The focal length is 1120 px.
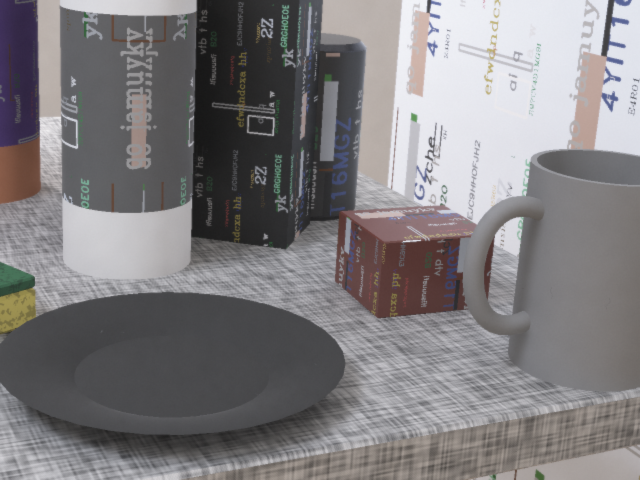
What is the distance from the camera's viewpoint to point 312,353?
0.526 meters

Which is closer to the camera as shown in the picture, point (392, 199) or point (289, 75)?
point (289, 75)

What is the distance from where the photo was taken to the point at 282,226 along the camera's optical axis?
2.314 feet

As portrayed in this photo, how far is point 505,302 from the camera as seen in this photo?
0.641 metres

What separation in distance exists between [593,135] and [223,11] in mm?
378

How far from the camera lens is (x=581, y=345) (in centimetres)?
52.7

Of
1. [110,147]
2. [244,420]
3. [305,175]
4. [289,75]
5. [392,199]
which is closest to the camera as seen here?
[244,420]

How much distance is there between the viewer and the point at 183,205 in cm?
65.1

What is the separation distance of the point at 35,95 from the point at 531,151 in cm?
44.6

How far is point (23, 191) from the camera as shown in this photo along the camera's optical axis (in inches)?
30.73

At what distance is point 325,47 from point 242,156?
98 mm

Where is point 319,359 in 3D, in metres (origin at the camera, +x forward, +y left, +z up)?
(0.519, 0.000, -0.056)

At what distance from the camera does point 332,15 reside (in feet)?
9.722

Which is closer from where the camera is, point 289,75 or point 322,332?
point 322,332

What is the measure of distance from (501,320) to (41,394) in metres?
0.216

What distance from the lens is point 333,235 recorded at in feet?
2.442

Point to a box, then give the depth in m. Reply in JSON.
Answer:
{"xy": [405, 259], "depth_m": 0.600}

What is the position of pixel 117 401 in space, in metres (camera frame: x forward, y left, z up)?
(0.484, 0.088, -0.070)
